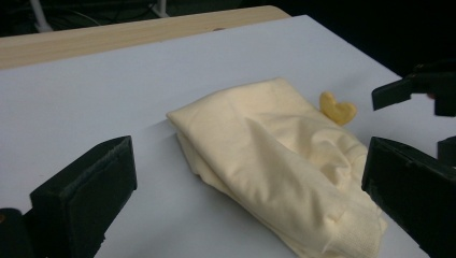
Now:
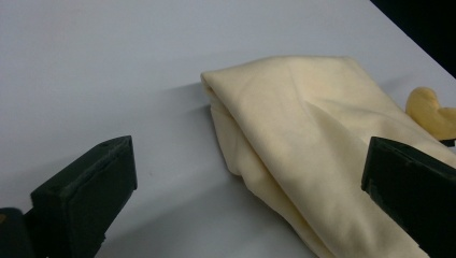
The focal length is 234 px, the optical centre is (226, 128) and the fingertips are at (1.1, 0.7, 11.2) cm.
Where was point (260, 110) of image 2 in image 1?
[204, 131]
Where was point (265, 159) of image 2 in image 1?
[208, 161]
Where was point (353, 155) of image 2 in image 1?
[270, 150]
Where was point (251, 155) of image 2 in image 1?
[201, 160]
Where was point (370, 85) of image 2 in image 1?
[294, 96]
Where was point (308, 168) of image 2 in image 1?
[236, 162]
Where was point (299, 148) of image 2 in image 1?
[232, 151]
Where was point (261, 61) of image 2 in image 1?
[206, 97]
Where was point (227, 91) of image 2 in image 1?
[181, 123]
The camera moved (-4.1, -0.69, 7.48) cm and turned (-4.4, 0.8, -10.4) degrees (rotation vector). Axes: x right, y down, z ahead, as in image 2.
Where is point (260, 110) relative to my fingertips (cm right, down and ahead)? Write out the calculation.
In image 1: (204, 131)
Lens distortion: small
Corrected for the turn = (204, 131) rotated by (4.4, -0.8, 10.4) degrees = (202, 109)
Shift in x = 202 − 260 = -58 px
Pixels from centre = 202 − 226 = -24 px
Depth = (focal length × move right − pixels from centre × move ahead) ÷ shift = (234 × (-4.1) − (-24) × 7.48) ÷ (-58) = (-959.4 − (-179.52)) ÷ (-58) = -779.88 ÷ (-58) = 13.4 cm
Right of the camera = (x − centre x) × depth ÷ focal length = (260 − 226) × 13.4 ÷ 234 = 1.9 cm
Down from the camera = (y − centre y) × depth ÷ focal length = (110 − 128) × 13.4 ÷ 234 = -1.0 cm
Offset = (right, down, depth) − fingertips = (1.9, -1.0, 13.4) − (1.1, 0.7, 11.2) = (0.8, -1.7, 2.2) cm
Between the fingers? no
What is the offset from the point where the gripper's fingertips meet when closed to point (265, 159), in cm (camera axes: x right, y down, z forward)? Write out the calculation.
In image 1: (208, 161)
Lens distortion: small
Corrected for the turn = (208, 161) rotated by (4.4, -0.8, 10.4) degrees = (201, 139)
Shift in x = 201 − 265 = -64 px
Pixels from centre = 201 − 226 = -25 px
Depth = (focal length × move right − pixels from centre × move ahead) ÷ shift = (234 × (-4.1) − (-25) × 7.48) ÷ (-64) = (-959.4 − (-187)) ÷ (-64) = -772.4 ÷ (-64) = 12.1 cm
Right of the camera = (x − centre x) × depth ÷ focal length = (265 − 226) × 12.1 ÷ 234 = 2.0 cm
Down from the camera = (y − centre y) × depth ÷ focal length = (159 − 128) × 12.1 ÷ 234 = 1.6 cm
Offset = (right, down, depth) − fingertips = (2.0, 1.6, 12.1) − (1.1, 0.7, 11.2) = (0.9, 0.9, 0.9) cm
Between the fingers? maybe
